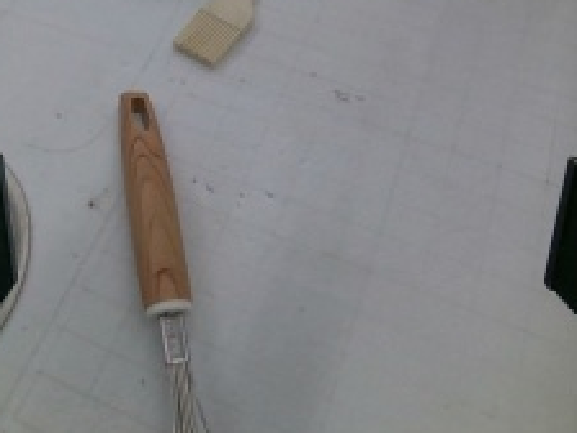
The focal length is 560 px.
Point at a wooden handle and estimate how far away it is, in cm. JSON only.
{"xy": [150, 192], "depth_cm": 26.1}
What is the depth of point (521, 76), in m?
0.317
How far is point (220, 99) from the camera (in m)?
0.311
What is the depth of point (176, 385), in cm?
23.0
